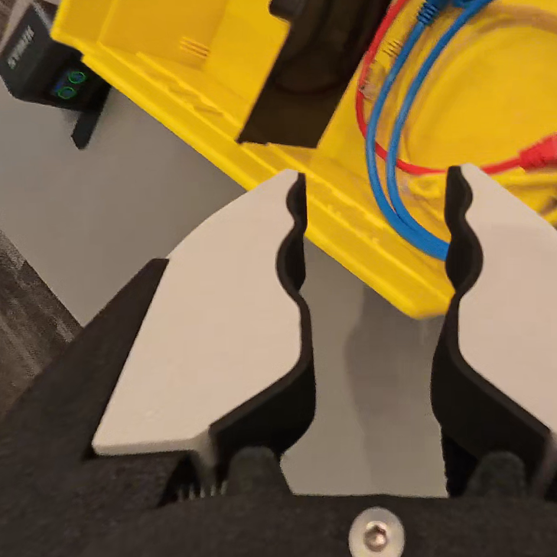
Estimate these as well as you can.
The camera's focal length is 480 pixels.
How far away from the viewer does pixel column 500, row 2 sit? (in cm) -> about 23.0 cm
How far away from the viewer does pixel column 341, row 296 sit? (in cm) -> about 32.4 cm
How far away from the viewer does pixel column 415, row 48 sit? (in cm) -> about 26.3 cm
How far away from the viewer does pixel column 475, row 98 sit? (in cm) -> about 24.7 cm
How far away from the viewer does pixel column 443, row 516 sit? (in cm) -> about 5.3 cm
